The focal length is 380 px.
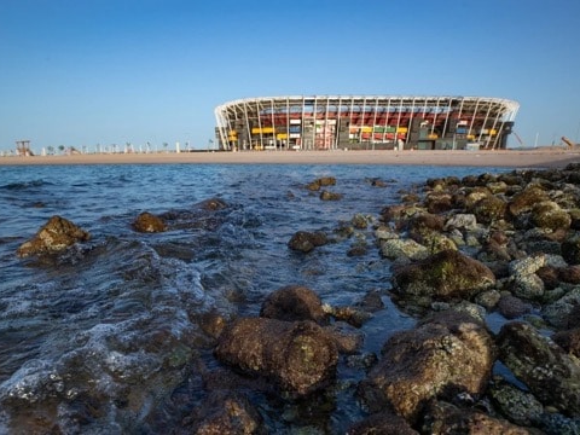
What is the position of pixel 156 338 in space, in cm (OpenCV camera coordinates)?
(-141, 128, 391)

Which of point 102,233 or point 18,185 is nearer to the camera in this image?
point 102,233

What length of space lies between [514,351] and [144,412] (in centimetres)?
290

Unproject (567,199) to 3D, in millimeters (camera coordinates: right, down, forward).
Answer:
(7031, -446, 10334)

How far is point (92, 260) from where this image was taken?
22.0 ft

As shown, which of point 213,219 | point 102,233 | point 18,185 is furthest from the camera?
point 18,185

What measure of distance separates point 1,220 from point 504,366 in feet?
40.5

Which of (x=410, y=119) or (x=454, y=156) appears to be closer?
(x=454, y=156)

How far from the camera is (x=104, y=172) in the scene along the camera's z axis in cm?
3655

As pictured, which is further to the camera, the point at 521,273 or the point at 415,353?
the point at 521,273

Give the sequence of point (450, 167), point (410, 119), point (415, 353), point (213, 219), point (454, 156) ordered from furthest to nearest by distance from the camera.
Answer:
point (410, 119)
point (454, 156)
point (450, 167)
point (213, 219)
point (415, 353)

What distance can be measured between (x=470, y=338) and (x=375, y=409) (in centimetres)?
96

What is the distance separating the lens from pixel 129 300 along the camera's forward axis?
16.0 feet

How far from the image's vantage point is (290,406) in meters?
2.99

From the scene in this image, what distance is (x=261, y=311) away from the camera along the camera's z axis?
467 centimetres

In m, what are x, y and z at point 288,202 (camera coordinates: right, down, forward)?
(-0.11, -0.60, 15.10)

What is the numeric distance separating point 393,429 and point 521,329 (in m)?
1.55

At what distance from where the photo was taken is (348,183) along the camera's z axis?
22.8 meters

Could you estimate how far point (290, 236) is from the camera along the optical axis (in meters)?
9.26

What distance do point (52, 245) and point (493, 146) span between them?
8928 cm

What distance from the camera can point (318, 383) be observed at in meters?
3.15

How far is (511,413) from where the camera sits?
2.77 meters

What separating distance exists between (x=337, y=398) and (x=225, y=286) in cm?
292
